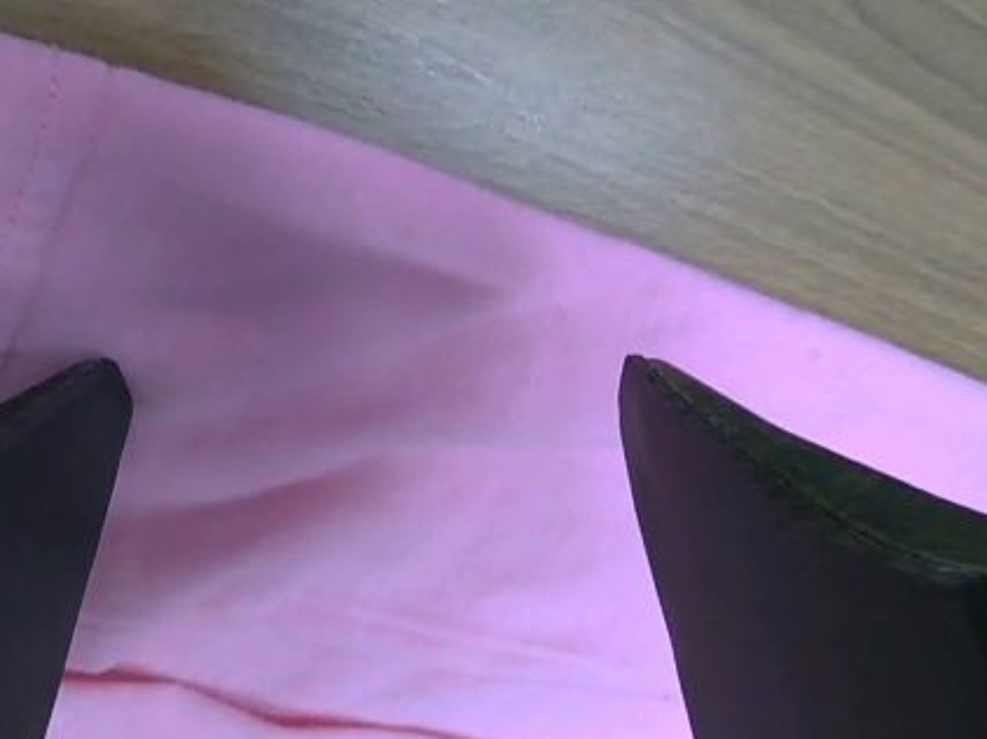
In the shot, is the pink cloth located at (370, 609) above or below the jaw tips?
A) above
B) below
B
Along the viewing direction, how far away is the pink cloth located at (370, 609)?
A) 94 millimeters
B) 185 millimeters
B
